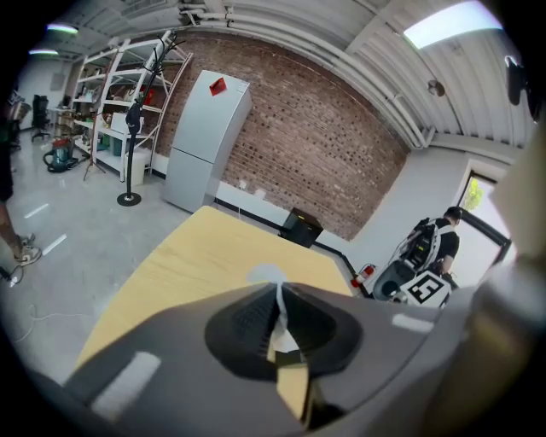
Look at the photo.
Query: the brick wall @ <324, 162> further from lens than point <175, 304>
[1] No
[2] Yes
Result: [2] Yes
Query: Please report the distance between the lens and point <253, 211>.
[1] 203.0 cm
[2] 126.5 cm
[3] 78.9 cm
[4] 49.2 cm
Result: [1] 203.0 cm
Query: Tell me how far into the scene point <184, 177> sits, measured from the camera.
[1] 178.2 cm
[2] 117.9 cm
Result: [2] 117.9 cm
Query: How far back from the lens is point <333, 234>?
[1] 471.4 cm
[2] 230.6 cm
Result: [2] 230.6 cm
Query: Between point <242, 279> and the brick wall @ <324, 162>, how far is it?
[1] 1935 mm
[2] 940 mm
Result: [1] 1935 mm
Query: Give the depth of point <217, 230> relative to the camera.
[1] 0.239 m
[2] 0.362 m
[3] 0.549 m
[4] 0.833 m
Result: [2] 0.362 m
